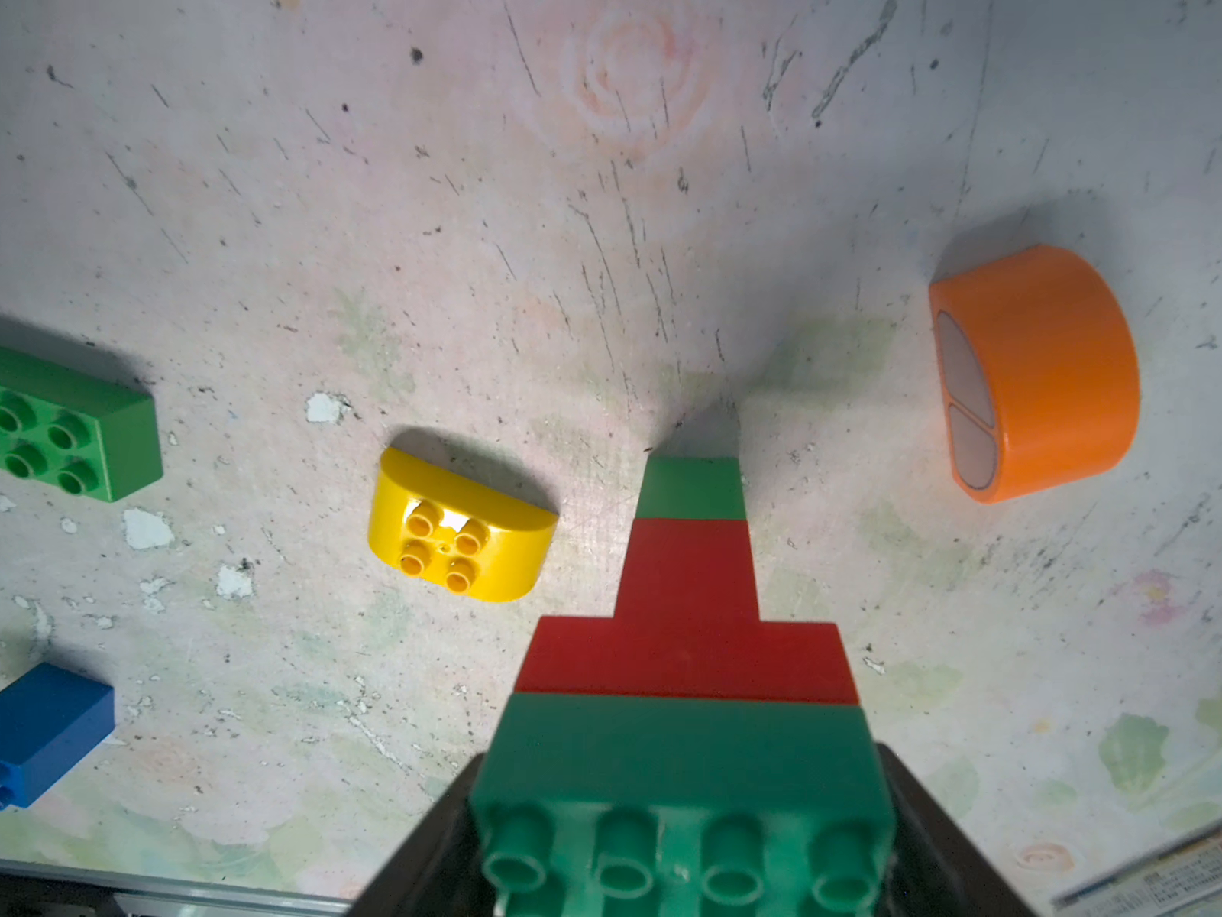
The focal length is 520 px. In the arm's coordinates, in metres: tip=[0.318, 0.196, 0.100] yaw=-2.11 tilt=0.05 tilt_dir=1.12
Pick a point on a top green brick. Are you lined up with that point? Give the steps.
Top green brick: pixel (82, 428)
Where the gripper would land: (683, 500)
Error right in the image: about -0.185 m
Error up in the image: about 0.029 m
Image right, in the arm's axes = (cos(yaw), sin(yaw)) = (cos(-2.11), sin(-2.11)) = (-0.513, -0.858)
Image up, in the arm's axes = (-sin(yaw), cos(yaw)) = (0.858, -0.513)
Move = error right * image right + error up * image up = -0.185 * (-0.513, -0.858) + 0.029 * (0.858, -0.513) = (0.120, 0.144) m
New position = tip + move = (0.318, 0.196) + (0.120, 0.144) = (0.438, 0.340) m
Length of the move = sqrt(0.120^2 + 0.144^2) = 0.187 m
Lined up (within 0.02 m)? 0.187 >= 0.02, so no
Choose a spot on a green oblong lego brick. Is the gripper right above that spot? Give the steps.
Green oblong lego brick: pixel (688, 488)
Where the gripper would land: (683, 500)
Error right in the image: about 0.001 m
Error up in the image: about 0.017 m
Image right, in the arm's axes = (cos(yaw), sin(yaw)) = (cos(-2.11), sin(-2.11)) = (-0.513, -0.858)
Image up, in the arm's axes = (-sin(yaw), cos(yaw)) = (0.858, -0.513)
Move = error right * image right + error up * image up = 0.001 * (-0.513, -0.858) + 0.017 * (0.858, -0.513) = (0.014, -0.010) m
New position = tip + move = (0.318, 0.196) + (0.014, -0.010) = (0.332, 0.186) m
Length of the move = sqrt(0.014^2 + (-0.010)^2) = 0.017 m
Lined up (within 0.02 m)? 0.017 < 0.02, so yes
